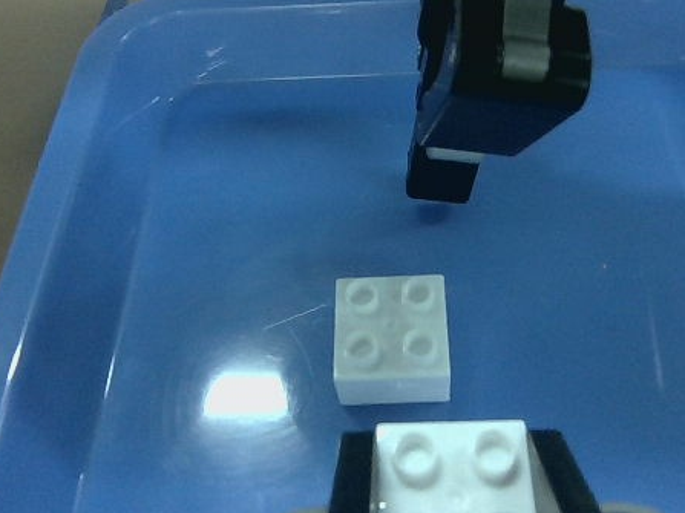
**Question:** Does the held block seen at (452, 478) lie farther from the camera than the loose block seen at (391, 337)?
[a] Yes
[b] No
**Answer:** b

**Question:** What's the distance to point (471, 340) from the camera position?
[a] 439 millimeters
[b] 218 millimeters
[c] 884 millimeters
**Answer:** b

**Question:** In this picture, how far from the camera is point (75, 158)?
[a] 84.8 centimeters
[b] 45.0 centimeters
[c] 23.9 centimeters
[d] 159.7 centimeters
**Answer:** c

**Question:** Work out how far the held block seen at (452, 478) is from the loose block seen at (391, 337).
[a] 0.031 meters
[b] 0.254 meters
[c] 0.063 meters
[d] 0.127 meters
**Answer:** c

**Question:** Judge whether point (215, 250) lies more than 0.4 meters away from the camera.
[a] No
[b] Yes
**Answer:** a

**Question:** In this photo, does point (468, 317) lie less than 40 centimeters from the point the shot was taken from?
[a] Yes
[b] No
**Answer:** a

